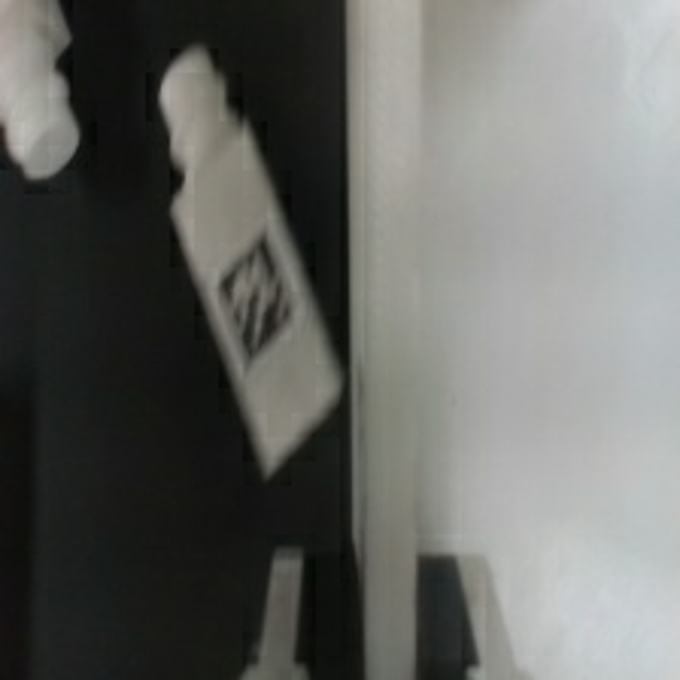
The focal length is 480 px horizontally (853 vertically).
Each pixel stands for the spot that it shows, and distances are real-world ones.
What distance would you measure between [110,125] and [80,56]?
0.020 metres

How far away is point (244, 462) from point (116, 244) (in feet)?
0.234

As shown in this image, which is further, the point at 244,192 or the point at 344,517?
the point at 344,517

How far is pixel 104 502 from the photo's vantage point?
0.630 ft

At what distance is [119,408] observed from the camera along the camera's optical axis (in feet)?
0.630

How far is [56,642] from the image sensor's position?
0.192 meters

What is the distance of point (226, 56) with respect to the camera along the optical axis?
0.192 metres

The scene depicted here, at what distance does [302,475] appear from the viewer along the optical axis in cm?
18.9

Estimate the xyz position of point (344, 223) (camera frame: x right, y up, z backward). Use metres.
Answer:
(0.000, 0.025, -0.190)

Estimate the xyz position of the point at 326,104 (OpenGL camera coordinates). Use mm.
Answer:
(-7, 51, -190)

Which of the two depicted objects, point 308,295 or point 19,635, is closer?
point 308,295

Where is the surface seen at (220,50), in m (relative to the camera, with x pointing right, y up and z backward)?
(-0.050, 0.064, -0.192)

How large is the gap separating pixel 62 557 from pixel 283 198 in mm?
120

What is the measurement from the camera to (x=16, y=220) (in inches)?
7.67

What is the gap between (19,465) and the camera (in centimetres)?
19.3

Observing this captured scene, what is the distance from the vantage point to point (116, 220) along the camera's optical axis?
0.193m

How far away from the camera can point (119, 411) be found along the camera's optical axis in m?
0.192

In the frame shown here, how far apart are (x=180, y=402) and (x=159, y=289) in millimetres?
27

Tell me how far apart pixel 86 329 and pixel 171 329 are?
34 millimetres

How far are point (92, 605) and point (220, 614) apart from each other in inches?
2.02
